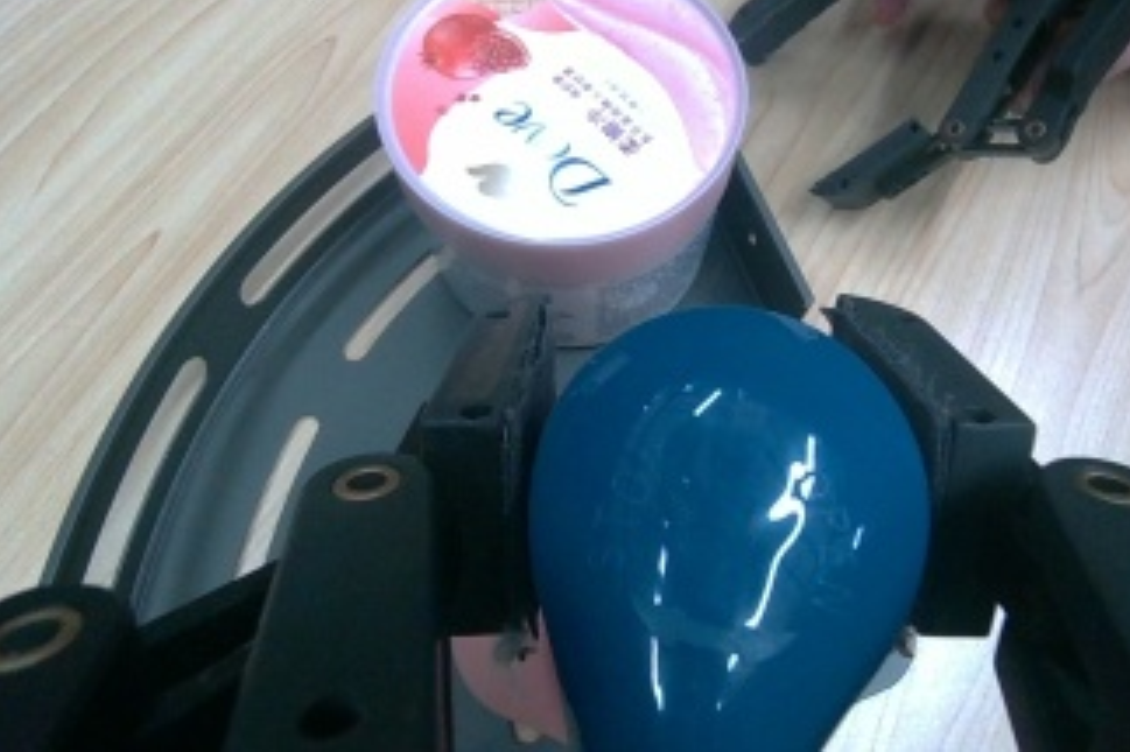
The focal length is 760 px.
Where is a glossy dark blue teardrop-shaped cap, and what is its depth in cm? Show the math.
Position in the image: (729, 487)
Opposite edges: (533, 529), (925, 529)
Size in the image = 925 - 533 = 392 px
Real size ~ 3.9 cm
Distance = focal length * real size / size in the image = 760 * 3.9 / 392 = 7.6 cm
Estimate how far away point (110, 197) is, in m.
0.262
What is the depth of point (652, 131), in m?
0.191
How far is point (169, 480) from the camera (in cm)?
21.9
